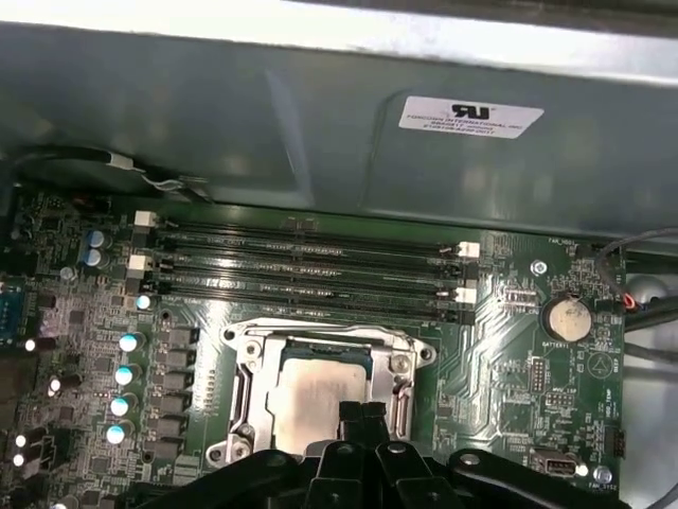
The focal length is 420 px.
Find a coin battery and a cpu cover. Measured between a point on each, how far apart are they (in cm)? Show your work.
Coin battery: pixel (566, 316), depth: about 19.7 cm
Cpu cover: pixel (317, 337), depth: about 19.8 cm
Gap in the image plane: about 11.8 cm
Depth gap = 19.8 - 19.7 = 0.1 cm
Straight-line distance = sqrt(gap in the image plane^2 + depth gap^2) = sqrt(11.8^2 + 0.1^2) = 11.8 cm
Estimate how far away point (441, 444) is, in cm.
19.6
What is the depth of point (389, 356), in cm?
19.4
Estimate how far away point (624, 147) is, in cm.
10.3
